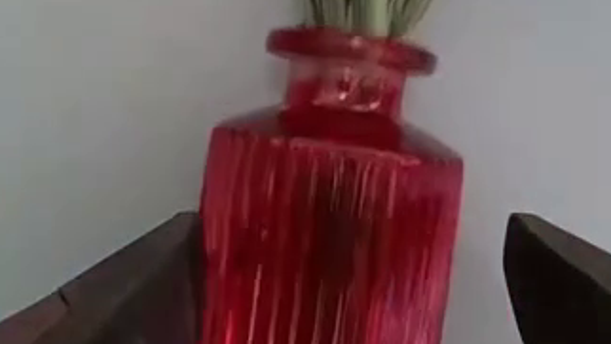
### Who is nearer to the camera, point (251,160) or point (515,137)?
point (251,160)

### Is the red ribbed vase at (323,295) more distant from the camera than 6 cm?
Yes

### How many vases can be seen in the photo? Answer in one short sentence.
There is one vase.

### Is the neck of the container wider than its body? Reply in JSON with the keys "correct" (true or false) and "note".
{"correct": false, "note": "The neck is narrower than the body."}

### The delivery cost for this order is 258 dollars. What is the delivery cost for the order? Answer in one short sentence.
The delivery cost is 258 dollars.

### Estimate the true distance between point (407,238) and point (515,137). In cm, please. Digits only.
6.7

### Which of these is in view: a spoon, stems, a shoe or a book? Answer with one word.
Stems

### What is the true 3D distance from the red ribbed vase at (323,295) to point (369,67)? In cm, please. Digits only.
4.1

